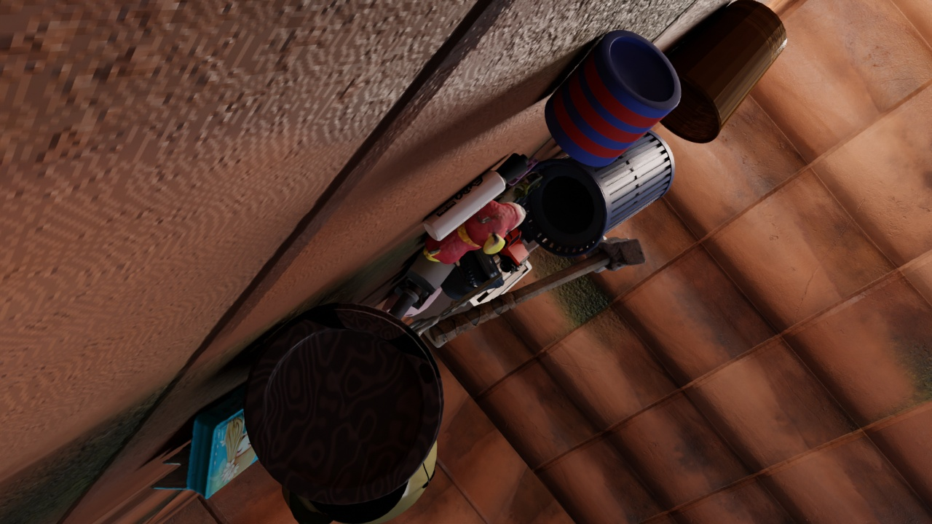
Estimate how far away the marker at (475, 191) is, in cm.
65.8
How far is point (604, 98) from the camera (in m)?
0.49
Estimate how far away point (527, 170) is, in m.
0.82
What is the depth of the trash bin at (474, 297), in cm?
118.4
